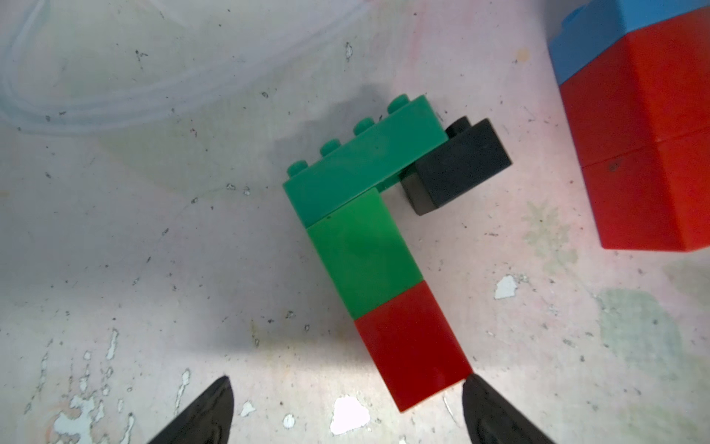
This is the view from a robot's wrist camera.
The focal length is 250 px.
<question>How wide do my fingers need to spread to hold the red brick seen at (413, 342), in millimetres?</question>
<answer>About 29mm.</answer>
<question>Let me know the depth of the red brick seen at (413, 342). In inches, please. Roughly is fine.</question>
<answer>About 4in.</answer>
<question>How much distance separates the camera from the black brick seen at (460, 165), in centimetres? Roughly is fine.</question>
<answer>About 9cm.</answer>
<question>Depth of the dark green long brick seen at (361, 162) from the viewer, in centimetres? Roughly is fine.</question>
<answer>About 9cm.</answer>
